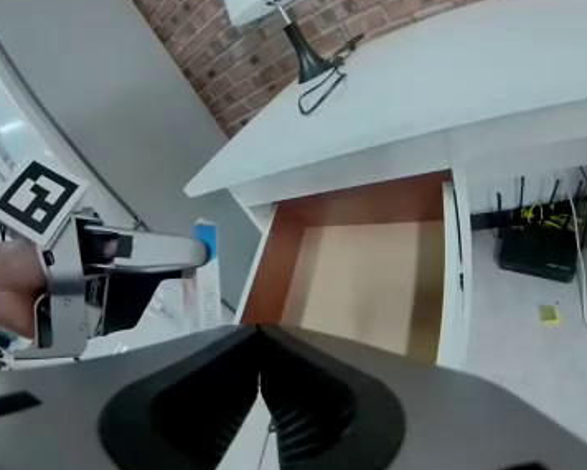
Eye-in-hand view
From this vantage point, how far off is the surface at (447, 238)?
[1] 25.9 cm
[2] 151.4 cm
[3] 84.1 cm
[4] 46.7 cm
[1]
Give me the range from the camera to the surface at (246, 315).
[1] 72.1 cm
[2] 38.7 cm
[2]
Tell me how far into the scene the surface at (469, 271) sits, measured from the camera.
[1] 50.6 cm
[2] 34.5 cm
[2]
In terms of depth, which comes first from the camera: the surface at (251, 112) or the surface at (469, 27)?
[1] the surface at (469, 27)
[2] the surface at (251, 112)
[1]
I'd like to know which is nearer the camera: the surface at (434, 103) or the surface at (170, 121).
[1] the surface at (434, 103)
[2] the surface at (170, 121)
[1]
